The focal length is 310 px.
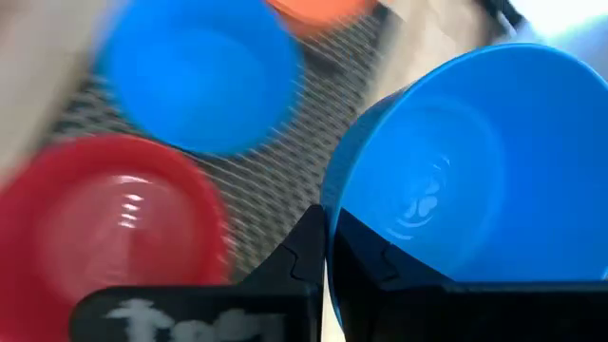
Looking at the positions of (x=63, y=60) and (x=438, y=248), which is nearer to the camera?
(x=438, y=248)

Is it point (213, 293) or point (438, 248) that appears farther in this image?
point (438, 248)

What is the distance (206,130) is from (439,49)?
18.30 inches

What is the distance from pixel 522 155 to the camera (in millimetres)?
143

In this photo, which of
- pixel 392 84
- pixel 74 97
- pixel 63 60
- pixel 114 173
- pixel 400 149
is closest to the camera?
pixel 400 149

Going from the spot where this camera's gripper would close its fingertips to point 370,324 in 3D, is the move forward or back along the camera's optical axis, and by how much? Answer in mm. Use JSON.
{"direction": "back", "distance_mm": 43}

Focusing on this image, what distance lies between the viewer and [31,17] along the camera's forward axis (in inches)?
9.25

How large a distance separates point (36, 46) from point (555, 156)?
33.9 cm

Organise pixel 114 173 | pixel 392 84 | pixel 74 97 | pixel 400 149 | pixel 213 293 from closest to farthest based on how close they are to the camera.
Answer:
pixel 213 293, pixel 400 149, pixel 114 173, pixel 74 97, pixel 392 84

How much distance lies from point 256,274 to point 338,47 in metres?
0.273

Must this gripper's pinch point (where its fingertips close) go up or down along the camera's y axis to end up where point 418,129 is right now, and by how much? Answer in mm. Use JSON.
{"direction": "up", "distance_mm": 36}

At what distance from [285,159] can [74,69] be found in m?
0.165

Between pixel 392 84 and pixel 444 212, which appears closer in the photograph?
pixel 444 212

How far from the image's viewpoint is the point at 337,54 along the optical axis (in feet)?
0.962

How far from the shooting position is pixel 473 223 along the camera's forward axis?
0.499 feet

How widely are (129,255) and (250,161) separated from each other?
10.7cm

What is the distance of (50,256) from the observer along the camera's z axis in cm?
18.4

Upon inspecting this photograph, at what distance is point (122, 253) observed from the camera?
0.200 m

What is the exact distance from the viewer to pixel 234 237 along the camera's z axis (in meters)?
0.240

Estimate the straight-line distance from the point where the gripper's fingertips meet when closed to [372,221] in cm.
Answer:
3.6

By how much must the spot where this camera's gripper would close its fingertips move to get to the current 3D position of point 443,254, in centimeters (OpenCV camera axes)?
(5.7, 2.2, 4.0)

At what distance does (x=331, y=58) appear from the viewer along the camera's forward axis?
290 mm

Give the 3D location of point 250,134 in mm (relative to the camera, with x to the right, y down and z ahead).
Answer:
(-35, -24, 206)

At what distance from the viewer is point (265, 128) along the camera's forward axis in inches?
8.14

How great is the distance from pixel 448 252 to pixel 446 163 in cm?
4.3

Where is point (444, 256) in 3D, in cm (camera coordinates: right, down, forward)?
(6.8, 4.2, 14.9)

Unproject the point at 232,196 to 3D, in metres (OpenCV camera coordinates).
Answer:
(-0.055, 0.020, 0.243)
